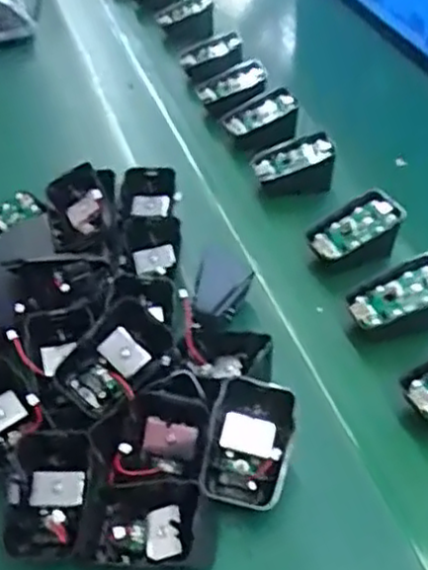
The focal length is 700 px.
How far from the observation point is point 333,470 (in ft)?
1.402

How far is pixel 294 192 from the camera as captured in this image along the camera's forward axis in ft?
2.097

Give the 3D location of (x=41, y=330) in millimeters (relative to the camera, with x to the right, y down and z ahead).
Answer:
(-111, 30, 453)

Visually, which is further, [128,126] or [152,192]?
[128,126]

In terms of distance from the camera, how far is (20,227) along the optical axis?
0.536 m

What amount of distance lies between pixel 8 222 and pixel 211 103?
0.293 metres

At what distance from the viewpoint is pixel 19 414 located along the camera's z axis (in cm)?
42.2

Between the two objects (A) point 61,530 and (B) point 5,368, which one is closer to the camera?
(A) point 61,530

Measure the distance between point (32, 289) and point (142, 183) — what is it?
136 mm

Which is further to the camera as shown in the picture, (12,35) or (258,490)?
(12,35)

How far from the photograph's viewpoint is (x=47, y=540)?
36.5 cm

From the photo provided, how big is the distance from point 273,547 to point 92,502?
10.0 cm

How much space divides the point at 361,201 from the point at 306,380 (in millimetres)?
161

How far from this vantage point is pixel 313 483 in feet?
1.348

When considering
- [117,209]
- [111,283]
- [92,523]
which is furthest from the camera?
[117,209]

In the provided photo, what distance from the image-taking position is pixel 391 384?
0.464 m

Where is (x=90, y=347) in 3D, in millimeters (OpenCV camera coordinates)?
(-75, 39, 427)

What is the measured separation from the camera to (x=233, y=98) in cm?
75.0

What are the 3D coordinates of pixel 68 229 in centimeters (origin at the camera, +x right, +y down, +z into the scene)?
(-10.9, -4.0, 54.0)

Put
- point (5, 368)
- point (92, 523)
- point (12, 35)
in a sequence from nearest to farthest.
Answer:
point (92, 523) → point (5, 368) → point (12, 35)

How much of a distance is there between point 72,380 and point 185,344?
7.9cm

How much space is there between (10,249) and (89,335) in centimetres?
13.4

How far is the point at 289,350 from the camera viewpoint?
1.613 feet
